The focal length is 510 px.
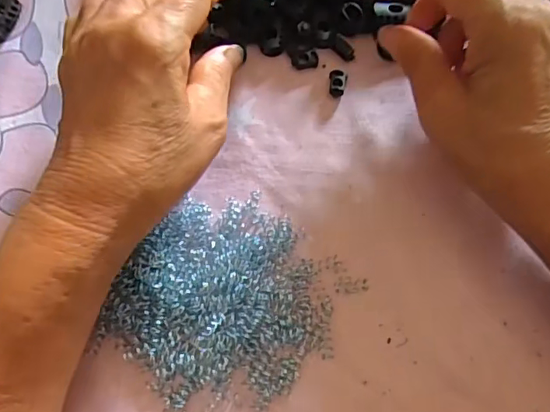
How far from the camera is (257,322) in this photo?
26.3cm

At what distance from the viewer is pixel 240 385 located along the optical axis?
0.262 metres

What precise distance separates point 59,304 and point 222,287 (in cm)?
8.0

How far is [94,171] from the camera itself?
0.216 m

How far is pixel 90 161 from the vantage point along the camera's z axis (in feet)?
0.714

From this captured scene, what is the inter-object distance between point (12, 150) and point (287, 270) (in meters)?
0.174

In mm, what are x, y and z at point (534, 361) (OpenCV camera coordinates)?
(134, 80, 259)

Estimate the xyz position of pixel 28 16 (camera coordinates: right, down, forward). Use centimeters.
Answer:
(-15.0, -11.6, 32.0)

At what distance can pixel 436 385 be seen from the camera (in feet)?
0.856

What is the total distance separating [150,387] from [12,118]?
6.91 inches

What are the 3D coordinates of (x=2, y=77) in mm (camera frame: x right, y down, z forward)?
(-162, -77, 314)

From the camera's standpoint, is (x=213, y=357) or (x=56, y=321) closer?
(x=56, y=321)

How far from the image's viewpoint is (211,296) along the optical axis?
0.266 metres

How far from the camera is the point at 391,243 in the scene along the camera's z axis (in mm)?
278

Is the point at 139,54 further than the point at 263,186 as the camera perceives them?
No

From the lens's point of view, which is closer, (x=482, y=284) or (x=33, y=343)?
(x=33, y=343)

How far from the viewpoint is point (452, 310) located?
26.9 cm

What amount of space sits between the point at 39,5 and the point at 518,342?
13.37 inches

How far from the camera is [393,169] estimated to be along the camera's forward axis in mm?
287

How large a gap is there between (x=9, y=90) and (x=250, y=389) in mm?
223

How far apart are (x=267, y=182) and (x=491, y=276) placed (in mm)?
133
